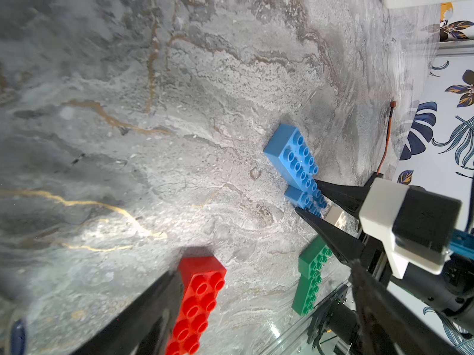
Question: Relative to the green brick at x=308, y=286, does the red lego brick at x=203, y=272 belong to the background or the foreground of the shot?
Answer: the foreground

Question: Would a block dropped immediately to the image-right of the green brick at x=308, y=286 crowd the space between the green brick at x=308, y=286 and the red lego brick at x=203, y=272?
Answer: no

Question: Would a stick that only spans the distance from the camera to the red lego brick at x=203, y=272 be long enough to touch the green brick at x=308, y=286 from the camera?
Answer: no

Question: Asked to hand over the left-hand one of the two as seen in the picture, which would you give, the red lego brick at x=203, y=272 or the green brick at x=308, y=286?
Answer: the red lego brick

